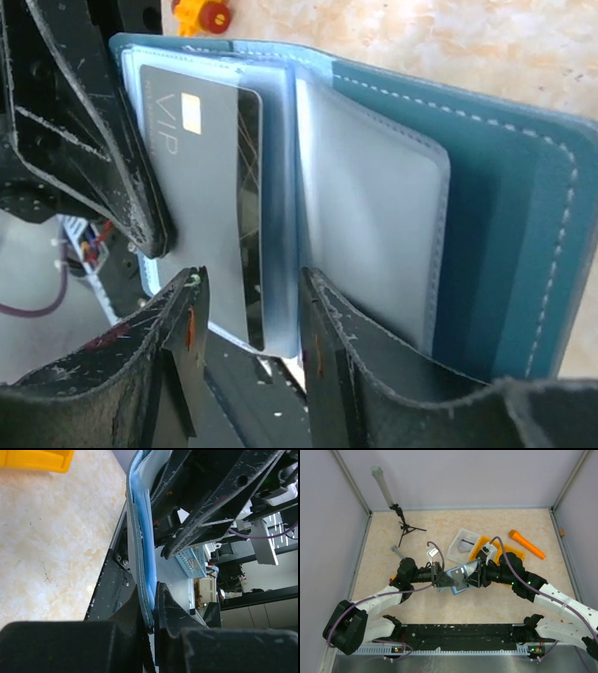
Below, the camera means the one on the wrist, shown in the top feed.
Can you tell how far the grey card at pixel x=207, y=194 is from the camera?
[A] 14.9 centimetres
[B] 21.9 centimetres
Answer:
A
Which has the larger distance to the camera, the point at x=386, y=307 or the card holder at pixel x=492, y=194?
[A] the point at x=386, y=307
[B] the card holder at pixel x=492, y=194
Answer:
A
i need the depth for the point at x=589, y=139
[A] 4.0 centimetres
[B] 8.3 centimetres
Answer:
B
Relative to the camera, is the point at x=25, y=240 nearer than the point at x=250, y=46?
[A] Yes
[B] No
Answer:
B
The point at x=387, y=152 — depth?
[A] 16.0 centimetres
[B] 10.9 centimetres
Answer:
B
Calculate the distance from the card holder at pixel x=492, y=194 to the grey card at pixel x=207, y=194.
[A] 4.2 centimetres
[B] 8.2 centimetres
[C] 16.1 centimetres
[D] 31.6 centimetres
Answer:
B
